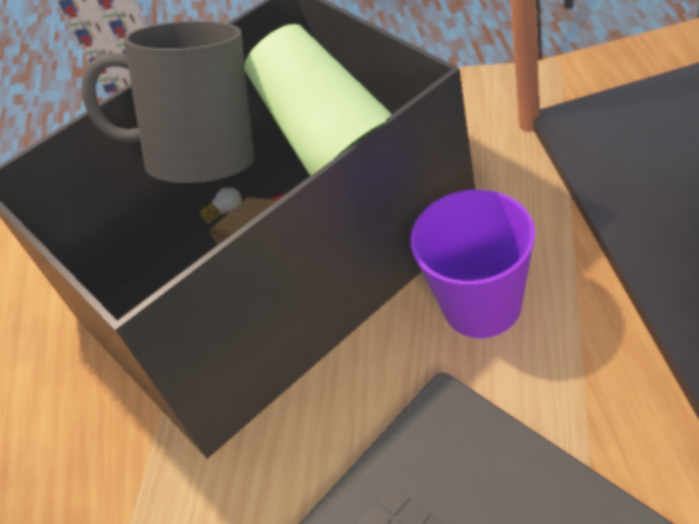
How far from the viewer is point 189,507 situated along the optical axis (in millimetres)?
635

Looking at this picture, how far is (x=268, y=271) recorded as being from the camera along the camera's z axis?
0.594 metres

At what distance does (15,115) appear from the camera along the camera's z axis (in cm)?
249.5

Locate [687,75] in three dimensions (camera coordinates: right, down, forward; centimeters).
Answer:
(32.5, -17.9, 79.1)

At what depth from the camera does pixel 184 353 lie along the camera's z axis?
0.580 m

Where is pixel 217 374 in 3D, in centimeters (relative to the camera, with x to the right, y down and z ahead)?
(-9.1, 7.8, 61.3)

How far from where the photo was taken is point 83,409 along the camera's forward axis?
709 mm

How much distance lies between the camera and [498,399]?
63.5 centimetres

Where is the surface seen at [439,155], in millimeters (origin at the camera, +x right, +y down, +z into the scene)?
(70, -83, 659)

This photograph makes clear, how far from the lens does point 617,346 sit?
64.2cm

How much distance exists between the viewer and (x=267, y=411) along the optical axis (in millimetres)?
672

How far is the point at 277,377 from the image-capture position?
66.3 centimetres
